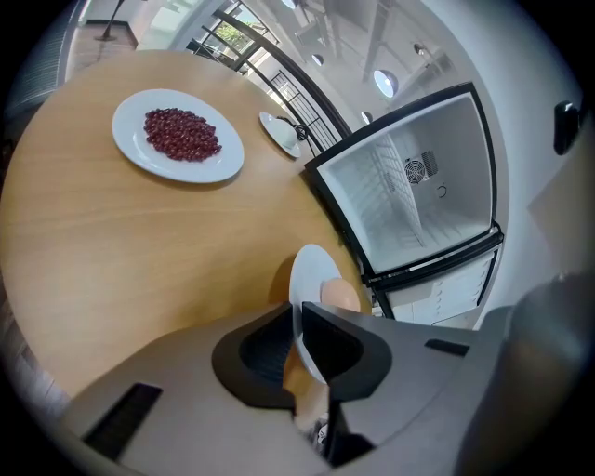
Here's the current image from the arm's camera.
Q: What distance separates the spot at pixel [368, 260] from the camera? Write numbers in words.
A: thirty-nine centimetres
Q: please estimate depth for the spot at pixel [277, 228]
Write numbers in words.
A: nineteen centimetres
Q: The spot at pixel [364, 218] is how far from the camera? Write numbers in words.
A: fifty-two centimetres
